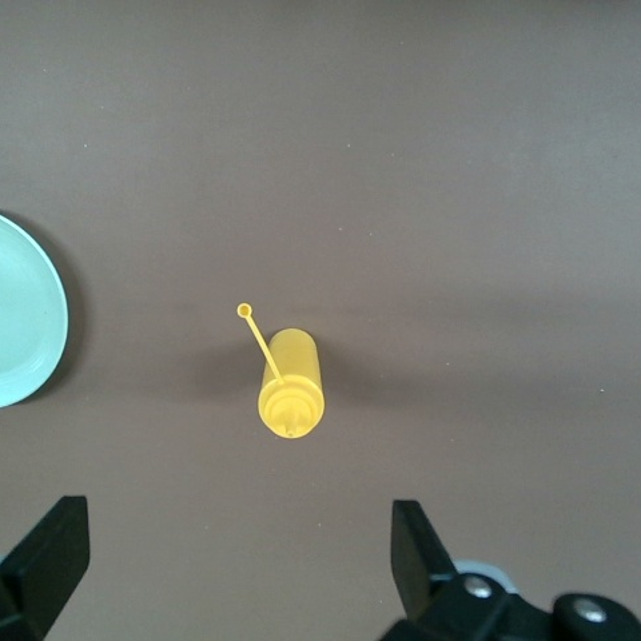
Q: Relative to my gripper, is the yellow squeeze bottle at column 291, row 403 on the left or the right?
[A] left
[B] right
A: B
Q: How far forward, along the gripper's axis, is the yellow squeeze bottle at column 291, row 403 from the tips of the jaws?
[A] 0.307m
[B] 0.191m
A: B
